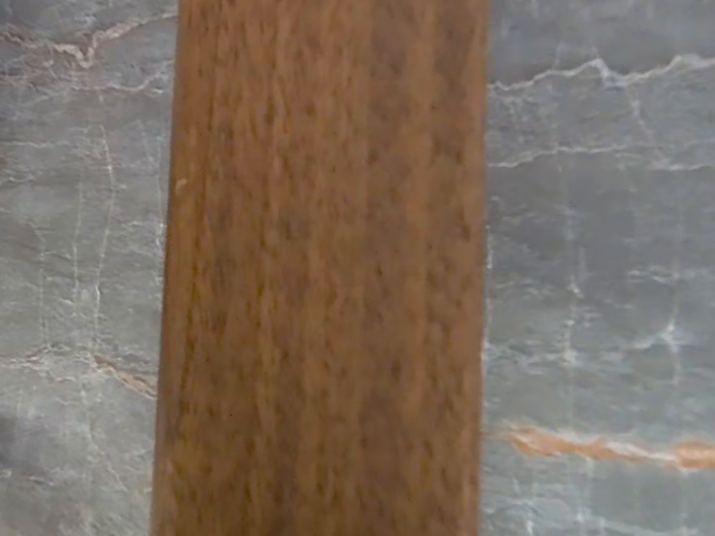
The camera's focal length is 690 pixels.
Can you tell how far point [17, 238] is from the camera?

about 20.1 centimetres

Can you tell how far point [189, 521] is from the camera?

about 9.9 centimetres

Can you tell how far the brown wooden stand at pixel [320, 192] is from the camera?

about 10.6 centimetres

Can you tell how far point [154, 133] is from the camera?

about 20.0 centimetres

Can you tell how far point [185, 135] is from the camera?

about 10.4 centimetres

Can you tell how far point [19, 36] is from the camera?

about 20.6 centimetres

